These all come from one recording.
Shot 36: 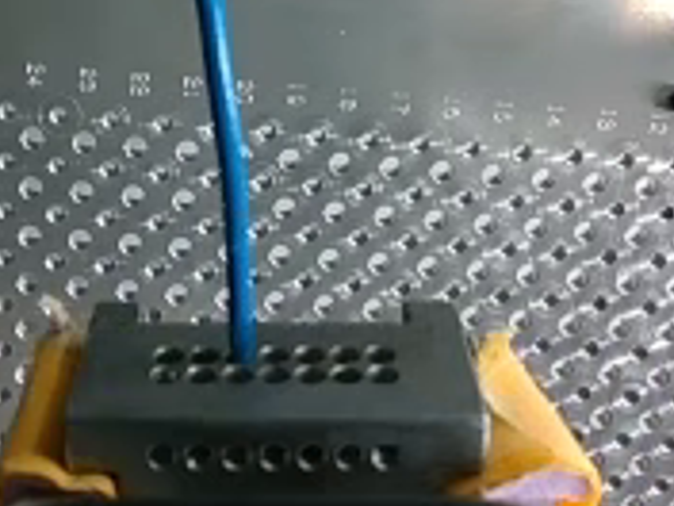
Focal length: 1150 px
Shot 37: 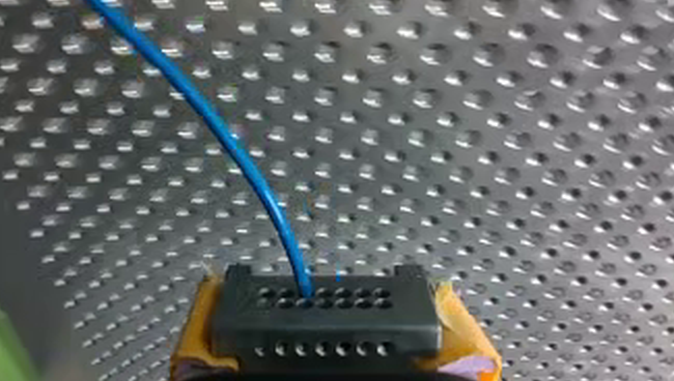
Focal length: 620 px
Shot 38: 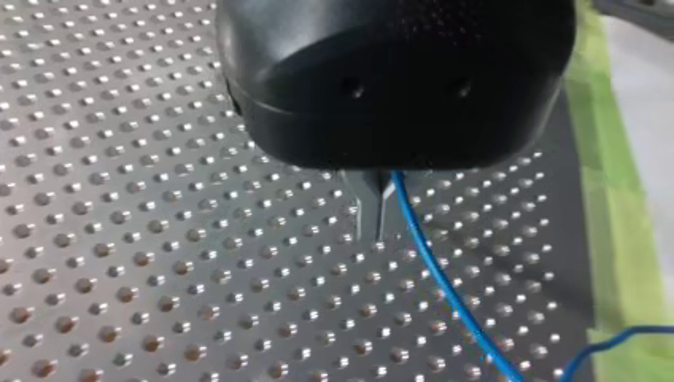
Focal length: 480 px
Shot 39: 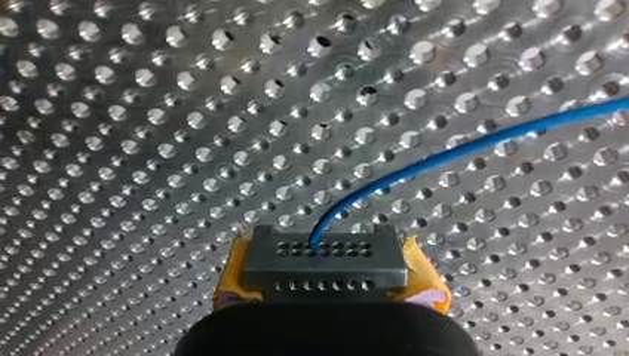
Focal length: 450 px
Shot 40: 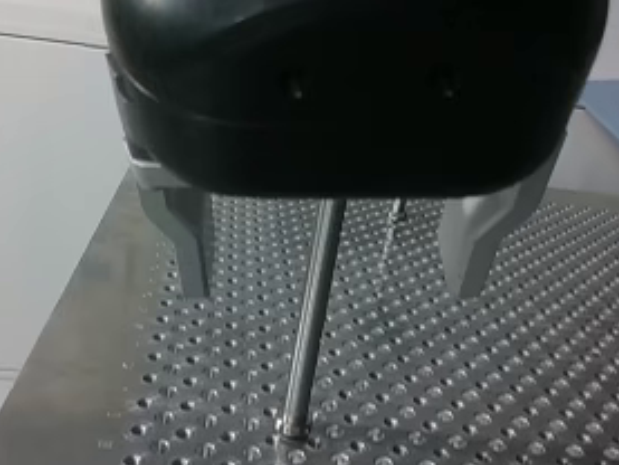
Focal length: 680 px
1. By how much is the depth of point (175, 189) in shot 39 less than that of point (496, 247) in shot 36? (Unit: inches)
8.7 inches
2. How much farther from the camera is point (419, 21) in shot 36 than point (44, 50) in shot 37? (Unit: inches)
7.2 inches
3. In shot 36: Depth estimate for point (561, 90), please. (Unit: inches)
17.5 inches
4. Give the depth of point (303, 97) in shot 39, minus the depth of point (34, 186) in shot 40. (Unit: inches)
-39.7 inches
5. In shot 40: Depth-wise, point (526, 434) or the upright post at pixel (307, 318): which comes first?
The upright post at pixel (307, 318)
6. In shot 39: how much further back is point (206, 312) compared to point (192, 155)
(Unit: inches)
3.6 inches
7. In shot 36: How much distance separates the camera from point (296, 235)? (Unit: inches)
18.0 inches
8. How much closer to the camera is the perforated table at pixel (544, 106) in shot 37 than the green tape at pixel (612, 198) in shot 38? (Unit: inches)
3.7 inches
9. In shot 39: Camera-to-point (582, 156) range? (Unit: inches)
7.4 inches
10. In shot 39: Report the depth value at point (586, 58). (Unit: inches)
6.4 inches
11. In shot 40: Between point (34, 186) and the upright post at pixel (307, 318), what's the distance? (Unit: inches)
41.0 inches
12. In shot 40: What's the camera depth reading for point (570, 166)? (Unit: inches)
50.0 inches
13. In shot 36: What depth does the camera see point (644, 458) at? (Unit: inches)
19.8 inches
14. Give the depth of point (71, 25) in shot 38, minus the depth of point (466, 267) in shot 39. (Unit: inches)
3.1 inches
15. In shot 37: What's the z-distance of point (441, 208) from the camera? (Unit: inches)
11.6 inches
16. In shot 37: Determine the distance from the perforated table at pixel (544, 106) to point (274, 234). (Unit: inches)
5.5 inches
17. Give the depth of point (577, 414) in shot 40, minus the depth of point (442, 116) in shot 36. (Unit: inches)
-3.0 inches
